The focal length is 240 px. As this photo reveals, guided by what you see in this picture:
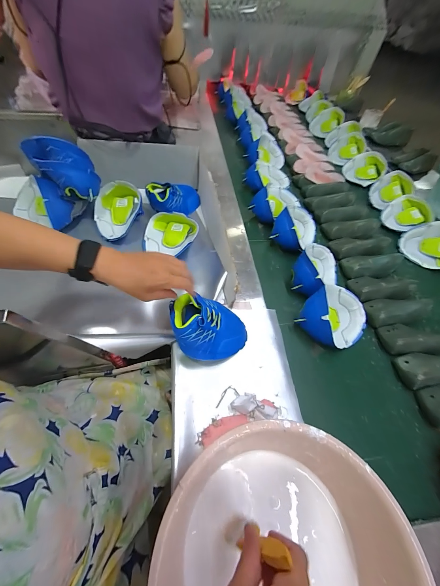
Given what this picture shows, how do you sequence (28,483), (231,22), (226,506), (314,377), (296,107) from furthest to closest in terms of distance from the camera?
(296,107) > (231,22) > (314,377) > (226,506) > (28,483)

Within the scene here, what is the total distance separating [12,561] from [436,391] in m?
0.74

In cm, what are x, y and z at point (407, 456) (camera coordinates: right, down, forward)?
(36.8, 32.4, 46.0)

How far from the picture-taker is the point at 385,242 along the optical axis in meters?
0.78

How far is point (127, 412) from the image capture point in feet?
1.50

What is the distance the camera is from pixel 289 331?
0.61m

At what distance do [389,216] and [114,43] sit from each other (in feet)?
3.45

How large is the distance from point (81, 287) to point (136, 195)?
0.33m

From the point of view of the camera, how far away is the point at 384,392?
0.54 metres

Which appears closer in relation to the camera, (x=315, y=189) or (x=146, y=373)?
(x=146, y=373)

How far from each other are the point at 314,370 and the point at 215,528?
35.3 cm

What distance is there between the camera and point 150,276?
38.4 cm

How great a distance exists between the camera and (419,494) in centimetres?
42.2

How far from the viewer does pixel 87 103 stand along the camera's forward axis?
0.73m

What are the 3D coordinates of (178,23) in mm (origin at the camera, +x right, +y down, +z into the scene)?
(-115, -746, 692)

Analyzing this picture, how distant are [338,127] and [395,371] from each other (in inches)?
51.77

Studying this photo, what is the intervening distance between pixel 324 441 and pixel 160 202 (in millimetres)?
721

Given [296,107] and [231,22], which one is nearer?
[231,22]

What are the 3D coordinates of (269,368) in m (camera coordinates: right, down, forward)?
(0.106, 0.167, 0.512)

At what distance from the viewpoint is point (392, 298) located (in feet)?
2.26

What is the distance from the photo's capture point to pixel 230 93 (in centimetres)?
149.2

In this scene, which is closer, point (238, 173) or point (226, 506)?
point (226, 506)

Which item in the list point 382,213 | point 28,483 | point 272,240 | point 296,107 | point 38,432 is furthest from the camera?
point 296,107
